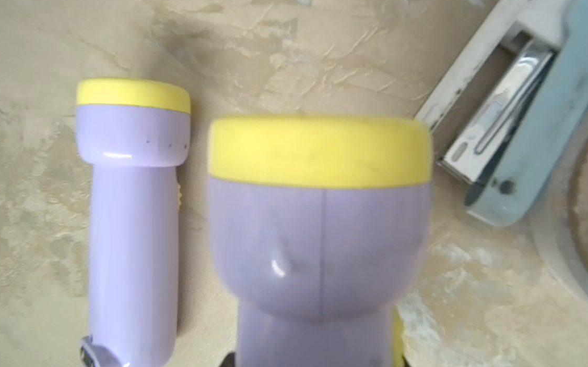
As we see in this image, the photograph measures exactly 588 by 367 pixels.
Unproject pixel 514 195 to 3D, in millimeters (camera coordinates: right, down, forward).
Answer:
(77, 4, 119)

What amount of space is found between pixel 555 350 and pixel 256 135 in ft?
0.512

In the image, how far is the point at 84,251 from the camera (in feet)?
0.665

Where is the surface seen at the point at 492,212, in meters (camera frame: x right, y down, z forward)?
(0.072, 0.010, 0.123)

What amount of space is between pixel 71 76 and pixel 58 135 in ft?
0.106

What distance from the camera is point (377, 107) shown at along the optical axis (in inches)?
6.27

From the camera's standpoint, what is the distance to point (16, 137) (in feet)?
0.706

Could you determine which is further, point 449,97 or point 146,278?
point 146,278

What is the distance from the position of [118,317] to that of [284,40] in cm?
14.2

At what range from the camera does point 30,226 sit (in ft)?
0.696

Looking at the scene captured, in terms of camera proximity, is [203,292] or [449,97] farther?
[203,292]

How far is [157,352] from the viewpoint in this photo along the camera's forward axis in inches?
6.67

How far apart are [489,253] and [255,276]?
0.122m

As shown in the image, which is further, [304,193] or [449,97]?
[449,97]

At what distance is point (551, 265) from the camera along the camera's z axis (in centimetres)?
13.5

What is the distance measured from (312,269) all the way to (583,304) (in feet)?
0.461

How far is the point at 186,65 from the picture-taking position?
186 millimetres

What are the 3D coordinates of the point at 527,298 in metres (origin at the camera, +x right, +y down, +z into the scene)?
(0.098, 0.045, 0.143)

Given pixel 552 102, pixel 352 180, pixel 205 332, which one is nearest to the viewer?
pixel 352 180

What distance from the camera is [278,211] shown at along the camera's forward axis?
6.3 cm

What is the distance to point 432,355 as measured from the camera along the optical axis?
154 mm

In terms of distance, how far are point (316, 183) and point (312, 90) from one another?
0.114 metres

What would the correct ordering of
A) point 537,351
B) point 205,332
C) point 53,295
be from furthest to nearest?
point 53,295 > point 205,332 > point 537,351
